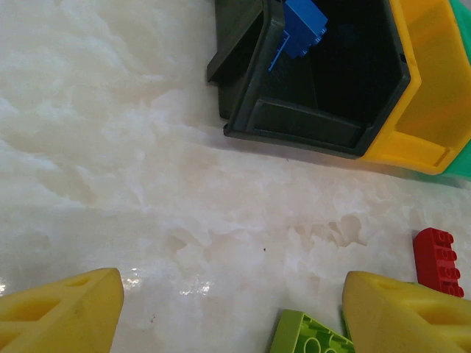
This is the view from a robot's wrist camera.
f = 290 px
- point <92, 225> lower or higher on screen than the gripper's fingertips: higher
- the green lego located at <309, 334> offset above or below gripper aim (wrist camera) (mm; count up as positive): -91
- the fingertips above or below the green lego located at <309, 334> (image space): above
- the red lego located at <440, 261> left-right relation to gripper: right
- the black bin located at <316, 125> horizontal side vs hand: right
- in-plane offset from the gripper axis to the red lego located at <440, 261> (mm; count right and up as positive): [191, -112]
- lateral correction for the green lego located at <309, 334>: right
